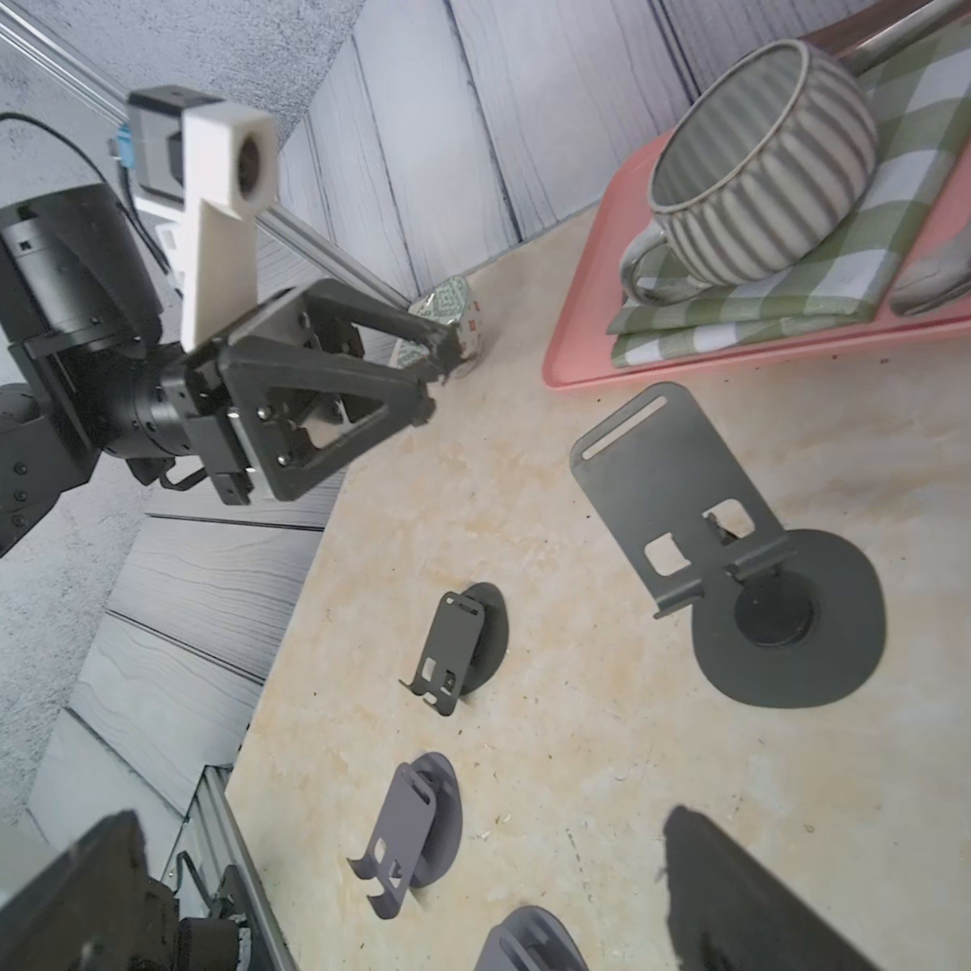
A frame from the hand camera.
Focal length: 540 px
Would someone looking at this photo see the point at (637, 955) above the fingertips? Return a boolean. False
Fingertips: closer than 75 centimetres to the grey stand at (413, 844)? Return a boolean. True
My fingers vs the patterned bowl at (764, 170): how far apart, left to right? Right: 16.8 centimetres
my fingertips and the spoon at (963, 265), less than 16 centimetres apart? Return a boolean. False
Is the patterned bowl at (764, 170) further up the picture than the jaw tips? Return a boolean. True
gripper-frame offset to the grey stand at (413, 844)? Right: 0.4 centimetres / down: 27.2 centimetres / forward: 18.2 centimetres
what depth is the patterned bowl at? 25.8 centimetres
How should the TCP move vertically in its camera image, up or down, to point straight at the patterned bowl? Up
